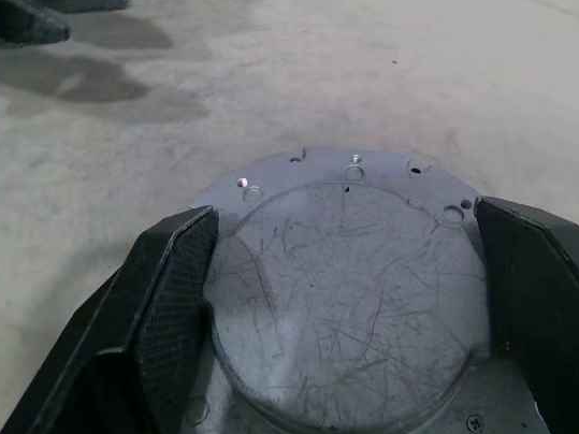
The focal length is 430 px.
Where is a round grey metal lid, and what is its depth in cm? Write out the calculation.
Pixel: (347, 288)
Edge pixels: (213, 306), (484, 280)
Size in the image = √((484 − 213)² + (306 − 280)²) = 272 px
Physical size ≈ 5.9 cm
Depth = focal length × physical size / size in the image = 430 × 5.9 / 272 = 9.3 cm
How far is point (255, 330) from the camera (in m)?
0.086
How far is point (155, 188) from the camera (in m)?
0.156
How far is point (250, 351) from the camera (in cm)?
8.3
